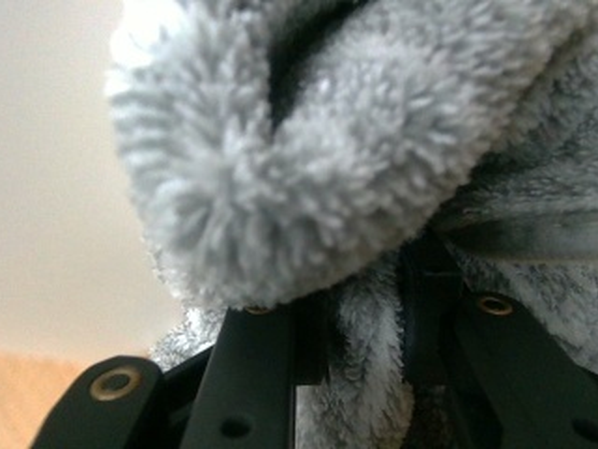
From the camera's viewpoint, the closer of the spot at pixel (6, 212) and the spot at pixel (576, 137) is the spot at pixel (576, 137).
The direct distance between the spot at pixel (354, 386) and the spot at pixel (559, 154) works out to 2.5 inches.
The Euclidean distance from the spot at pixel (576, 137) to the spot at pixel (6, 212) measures 9.1 inches.
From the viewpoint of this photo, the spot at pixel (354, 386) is 3.2 inches away.
